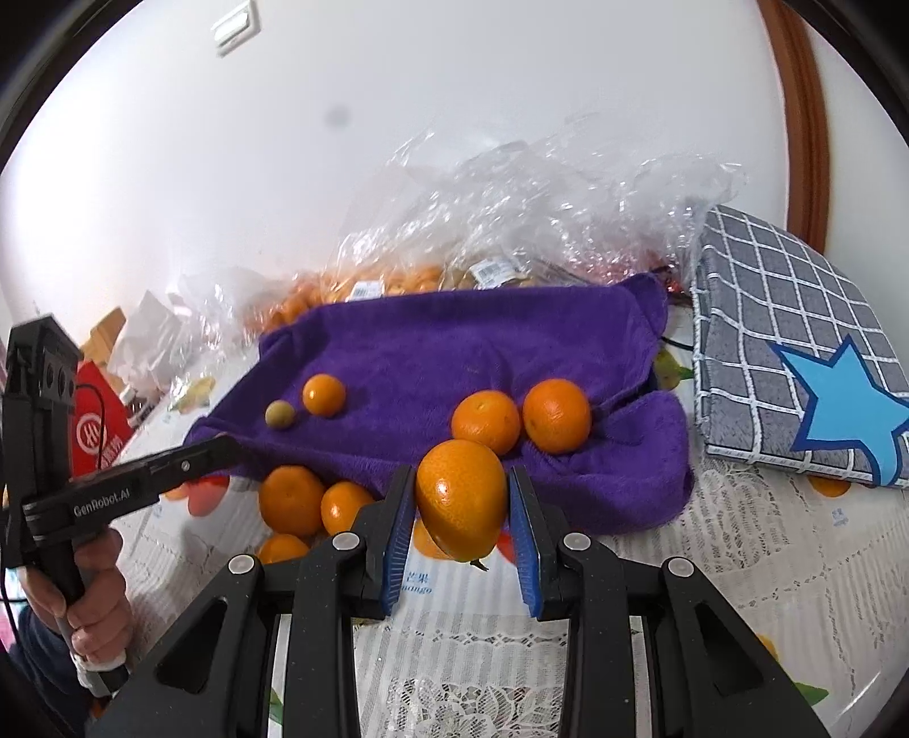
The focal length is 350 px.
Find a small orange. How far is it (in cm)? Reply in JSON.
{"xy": [557, 408], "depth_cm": 17.6}
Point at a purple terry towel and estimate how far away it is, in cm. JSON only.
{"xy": [408, 357], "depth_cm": 30.8}
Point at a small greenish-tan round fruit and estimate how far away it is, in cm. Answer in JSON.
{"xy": [279, 413], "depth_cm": 25.0}
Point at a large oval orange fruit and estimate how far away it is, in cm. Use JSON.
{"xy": [462, 490], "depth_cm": 10.2}
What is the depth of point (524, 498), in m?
0.097
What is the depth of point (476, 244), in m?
0.375
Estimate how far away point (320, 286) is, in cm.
46.1
